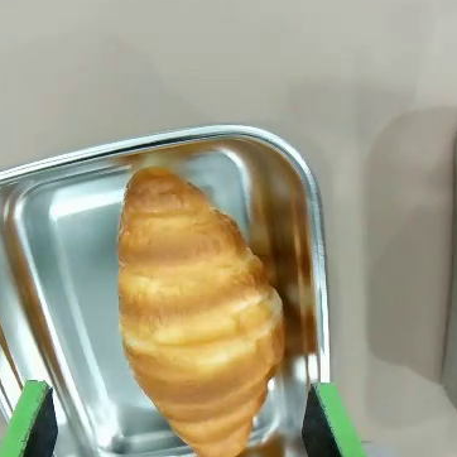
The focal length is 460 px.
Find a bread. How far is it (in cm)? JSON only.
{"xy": [200, 306], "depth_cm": 16.2}
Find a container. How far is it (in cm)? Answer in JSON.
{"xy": [32, 230], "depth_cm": 19.2}
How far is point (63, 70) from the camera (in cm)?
17.3
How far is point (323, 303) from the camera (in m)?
0.15
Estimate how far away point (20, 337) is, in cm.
18.4
